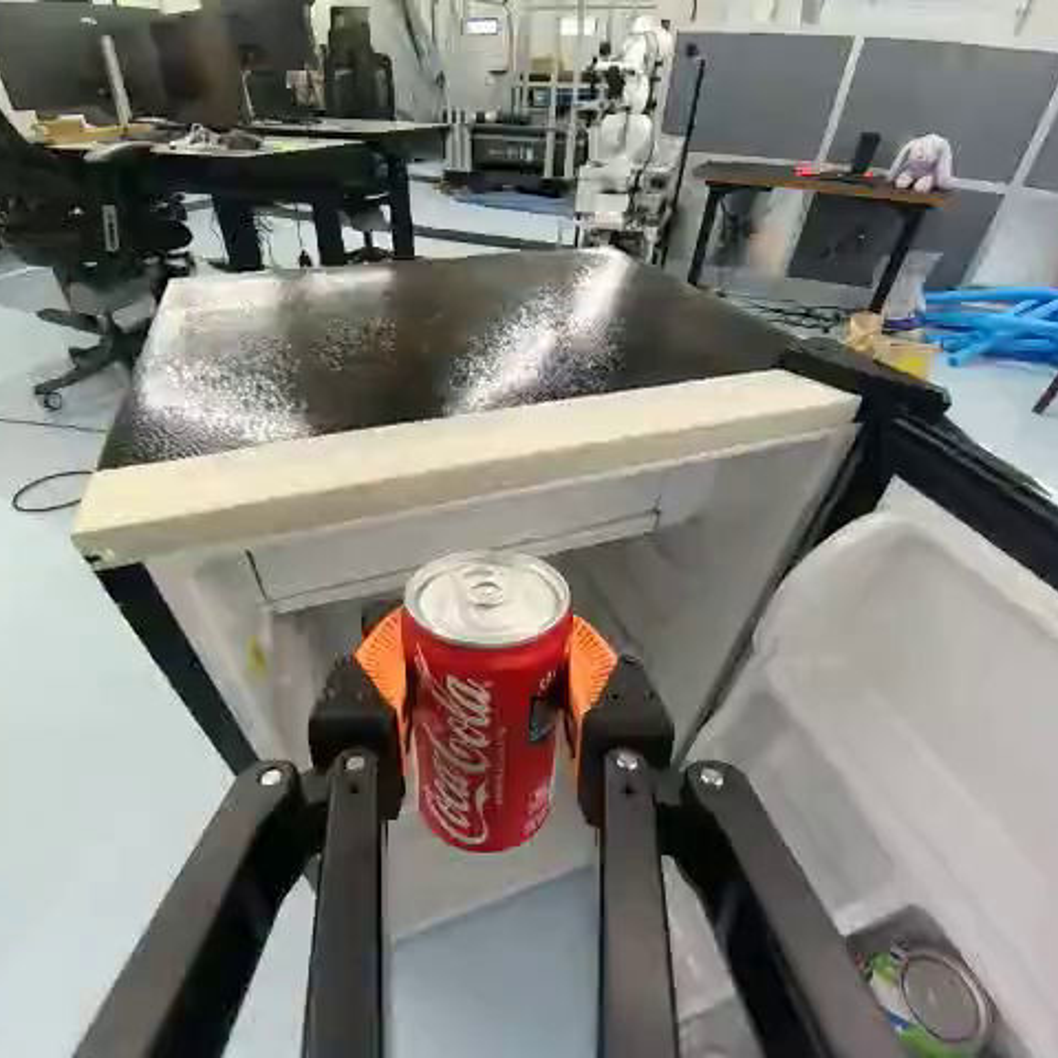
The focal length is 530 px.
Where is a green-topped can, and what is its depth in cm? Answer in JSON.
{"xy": [935, 997], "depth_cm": 31.1}
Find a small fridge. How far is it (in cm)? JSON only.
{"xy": [490, 470], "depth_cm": 27.2}
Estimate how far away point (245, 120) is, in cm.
194.2
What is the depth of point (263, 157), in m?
1.481
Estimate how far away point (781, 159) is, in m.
2.732
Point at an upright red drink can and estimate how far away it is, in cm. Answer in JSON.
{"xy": [486, 737], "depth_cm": 18.1}
